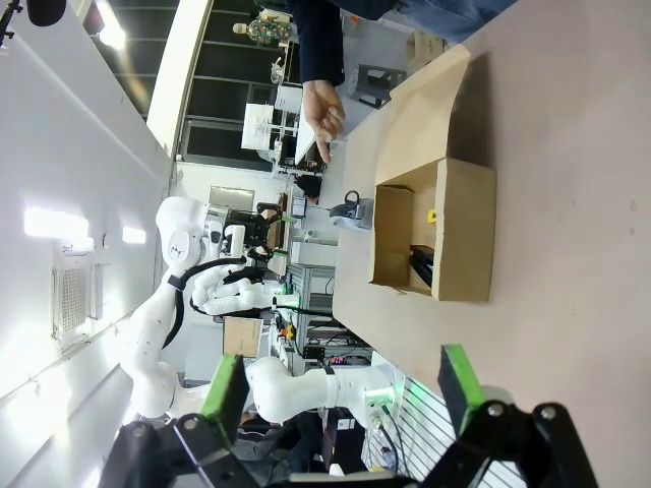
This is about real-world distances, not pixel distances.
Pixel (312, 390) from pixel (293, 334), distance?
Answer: 1.49 metres
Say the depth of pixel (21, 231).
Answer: 1.75 metres
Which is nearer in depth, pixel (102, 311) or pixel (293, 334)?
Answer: pixel (293, 334)
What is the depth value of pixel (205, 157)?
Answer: 6.14 metres
